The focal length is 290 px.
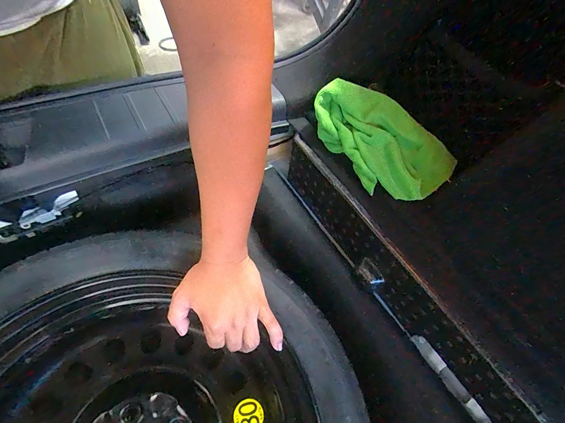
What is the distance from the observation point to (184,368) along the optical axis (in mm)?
477

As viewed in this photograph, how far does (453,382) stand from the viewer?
1.270ft

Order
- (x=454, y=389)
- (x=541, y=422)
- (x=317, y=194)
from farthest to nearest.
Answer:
1. (x=317, y=194)
2. (x=454, y=389)
3. (x=541, y=422)

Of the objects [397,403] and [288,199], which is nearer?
[397,403]

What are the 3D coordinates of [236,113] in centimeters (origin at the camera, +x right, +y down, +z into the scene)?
(-4.1, -8.7, 26.6)

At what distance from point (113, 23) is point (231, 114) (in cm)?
39.1

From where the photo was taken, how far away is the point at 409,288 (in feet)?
1.31

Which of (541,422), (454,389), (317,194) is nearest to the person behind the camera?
(541,422)

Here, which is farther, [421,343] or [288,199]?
[288,199]

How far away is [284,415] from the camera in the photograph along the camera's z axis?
401 millimetres

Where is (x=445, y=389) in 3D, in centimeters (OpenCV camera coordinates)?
(22.7, 24.7, 39.4)

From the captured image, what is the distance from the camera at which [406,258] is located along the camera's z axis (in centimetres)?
39.4

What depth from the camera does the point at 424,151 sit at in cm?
44.1

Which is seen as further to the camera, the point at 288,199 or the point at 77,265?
the point at 288,199

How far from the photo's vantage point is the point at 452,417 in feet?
1.25

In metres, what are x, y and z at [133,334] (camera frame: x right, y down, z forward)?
(-0.243, 0.202, 0.480)

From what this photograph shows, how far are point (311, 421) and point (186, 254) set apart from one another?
0.28 metres

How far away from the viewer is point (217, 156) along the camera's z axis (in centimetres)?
28.8

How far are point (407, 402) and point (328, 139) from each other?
1.357 ft

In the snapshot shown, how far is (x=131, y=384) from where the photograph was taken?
0.46m

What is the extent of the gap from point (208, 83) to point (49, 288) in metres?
0.36

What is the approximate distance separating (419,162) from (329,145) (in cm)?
14.2

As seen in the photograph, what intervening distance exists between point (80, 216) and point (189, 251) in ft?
0.66
